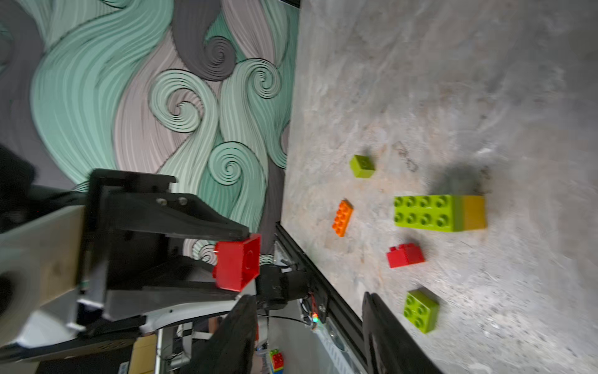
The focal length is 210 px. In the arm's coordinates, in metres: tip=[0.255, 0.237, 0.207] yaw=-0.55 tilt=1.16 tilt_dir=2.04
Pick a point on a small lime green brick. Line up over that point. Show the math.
Small lime green brick: at (362, 166)
Spot straight below the gripper: (513, 250)
Gap right in the image ≈ -0.170 m
Gap up in the image ≈ 0.087 m
Image right, in the arm's axes = (cos(yaw), sin(yaw)) = (cos(-0.55), sin(-0.55)) = (0.853, -0.523)
Image up, in the arm's axes = (-sin(yaw), cos(yaw)) = (0.523, 0.853)
Move = gap right × image right + gap up × image up = -0.170 × (0.853, -0.523) + 0.087 × (0.523, 0.853) = (-0.100, 0.163) m
Target = tip + move = (0.255, 0.237) + (-0.100, 0.163) = (0.155, 0.400) m
Length of the move = √((-0.100)² + 0.163²) = 0.191 m
Lined up before moving (within 0.02 m)? 0.191 ≥ 0.02, so no
